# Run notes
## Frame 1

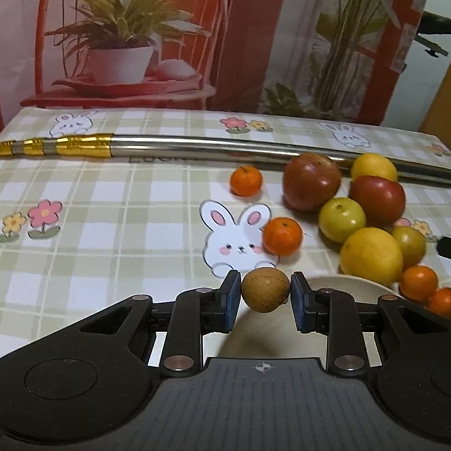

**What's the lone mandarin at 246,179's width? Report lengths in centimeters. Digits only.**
3.7

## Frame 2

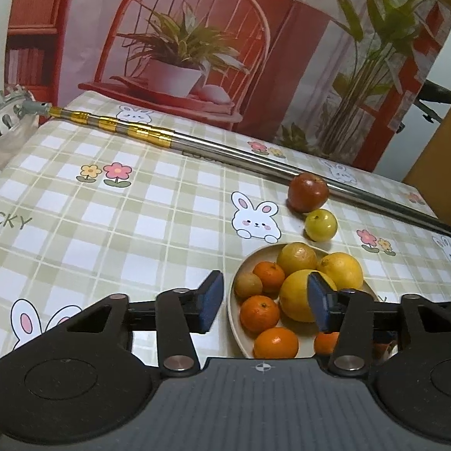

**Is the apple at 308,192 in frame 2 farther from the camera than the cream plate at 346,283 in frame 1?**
Yes.

